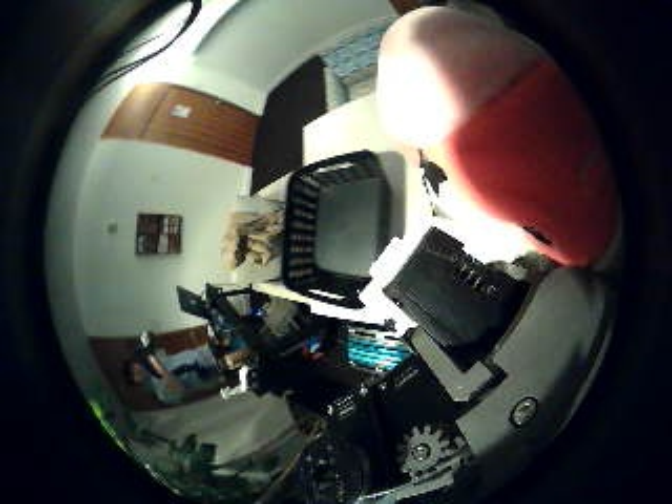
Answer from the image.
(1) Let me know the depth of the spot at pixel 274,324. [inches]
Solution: 50.6
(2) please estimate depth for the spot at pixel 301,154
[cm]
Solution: 179.5
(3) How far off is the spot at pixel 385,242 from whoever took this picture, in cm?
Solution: 37.2
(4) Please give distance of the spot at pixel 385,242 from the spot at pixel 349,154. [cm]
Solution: 22.8
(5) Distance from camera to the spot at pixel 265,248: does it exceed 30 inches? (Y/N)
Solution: Y
